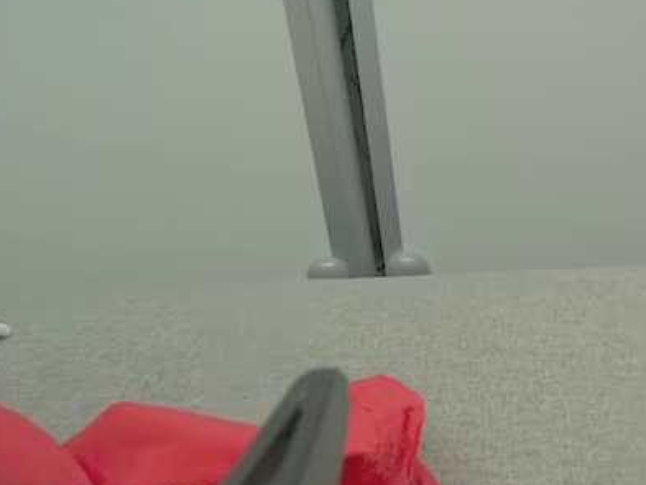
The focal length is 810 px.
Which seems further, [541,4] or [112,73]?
[112,73]

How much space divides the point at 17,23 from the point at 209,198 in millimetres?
186

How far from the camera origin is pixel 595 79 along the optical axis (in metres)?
0.611

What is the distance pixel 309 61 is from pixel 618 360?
423 mm

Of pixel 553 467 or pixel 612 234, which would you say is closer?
pixel 553 467

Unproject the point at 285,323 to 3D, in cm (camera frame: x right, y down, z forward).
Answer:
(-1.7, 3.7, 37.8)

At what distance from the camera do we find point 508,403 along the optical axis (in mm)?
286

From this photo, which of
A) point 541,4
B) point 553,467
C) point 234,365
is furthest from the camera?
point 541,4

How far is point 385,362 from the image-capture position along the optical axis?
329mm

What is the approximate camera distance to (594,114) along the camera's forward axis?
62.2 centimetres

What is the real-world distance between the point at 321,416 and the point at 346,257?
631 mm

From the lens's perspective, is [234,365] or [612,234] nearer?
[234,365]

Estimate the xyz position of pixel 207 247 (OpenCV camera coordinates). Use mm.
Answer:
(-96, 6, 749)

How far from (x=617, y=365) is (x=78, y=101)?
1.766 ft

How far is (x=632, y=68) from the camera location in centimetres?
60.0

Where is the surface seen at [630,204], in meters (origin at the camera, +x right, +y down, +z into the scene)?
(0.252, -0.035, 0.643)

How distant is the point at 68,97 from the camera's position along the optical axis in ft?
2.352

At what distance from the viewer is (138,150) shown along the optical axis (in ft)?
2.372

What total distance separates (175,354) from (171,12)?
377mm

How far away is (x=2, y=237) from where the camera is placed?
787mm

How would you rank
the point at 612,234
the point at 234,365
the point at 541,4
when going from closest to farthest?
the point at 234,365 < the point at 541,4 < the point at 612,234

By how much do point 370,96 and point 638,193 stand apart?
0.753 ft

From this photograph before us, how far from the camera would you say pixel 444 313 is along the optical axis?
0.364 metres
